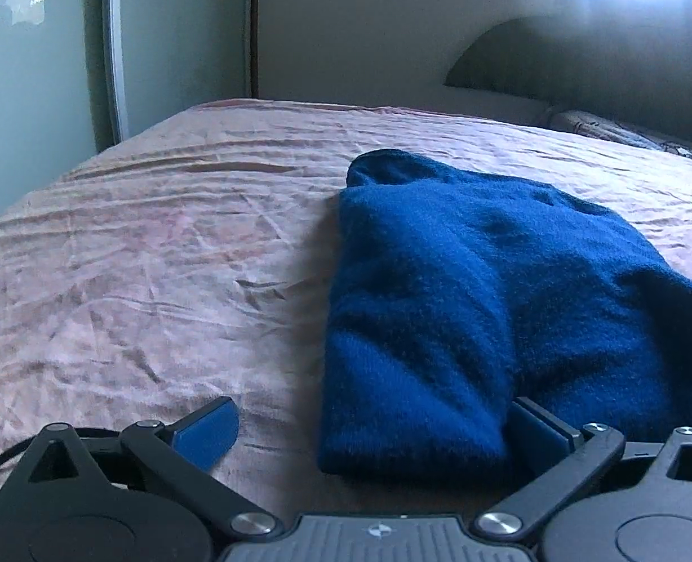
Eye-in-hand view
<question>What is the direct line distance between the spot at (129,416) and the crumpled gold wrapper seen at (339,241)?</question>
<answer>I'd need a view that shows the crumpled gold wrapper, and this one doesn't.</answer>
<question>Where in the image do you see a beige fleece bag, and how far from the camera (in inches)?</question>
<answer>The camera can't see the beige fleece bag from here.</answer>
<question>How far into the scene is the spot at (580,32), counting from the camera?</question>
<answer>Somewhere near 44.5 inches.</answer>
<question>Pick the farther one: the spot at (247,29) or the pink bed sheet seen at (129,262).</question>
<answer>I think the spot at (247,29).</answer>
